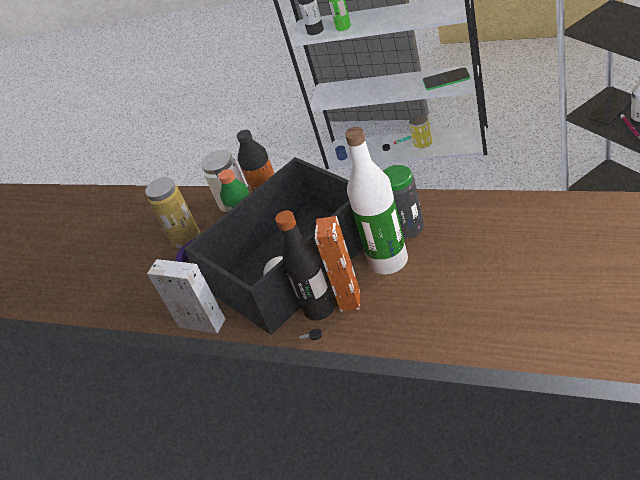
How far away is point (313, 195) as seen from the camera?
1.535 meters

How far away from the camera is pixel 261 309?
50.90 inches

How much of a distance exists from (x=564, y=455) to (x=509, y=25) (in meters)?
2.767

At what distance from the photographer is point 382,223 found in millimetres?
1287

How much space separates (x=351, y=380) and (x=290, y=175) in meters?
0.799

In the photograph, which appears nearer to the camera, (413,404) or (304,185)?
(413,404)

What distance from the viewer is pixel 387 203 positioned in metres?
1.268

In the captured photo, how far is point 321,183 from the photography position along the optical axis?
1.475m

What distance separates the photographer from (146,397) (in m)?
0.930

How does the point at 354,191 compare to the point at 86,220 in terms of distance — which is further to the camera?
the point at 86,220

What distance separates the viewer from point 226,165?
5.046 feet

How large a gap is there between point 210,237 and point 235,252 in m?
0.079

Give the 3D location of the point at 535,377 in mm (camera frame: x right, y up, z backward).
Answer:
(199, -127, -684)

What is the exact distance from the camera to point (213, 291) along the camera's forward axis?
56.19 inches

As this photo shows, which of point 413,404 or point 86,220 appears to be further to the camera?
point 86,220

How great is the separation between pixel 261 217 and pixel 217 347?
69.6cm

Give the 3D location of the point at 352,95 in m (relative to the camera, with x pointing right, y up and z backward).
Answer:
(0.119, 0.531, -2.718)

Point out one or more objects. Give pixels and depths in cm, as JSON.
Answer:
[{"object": "jar", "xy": [172, 211], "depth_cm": 149.5}]
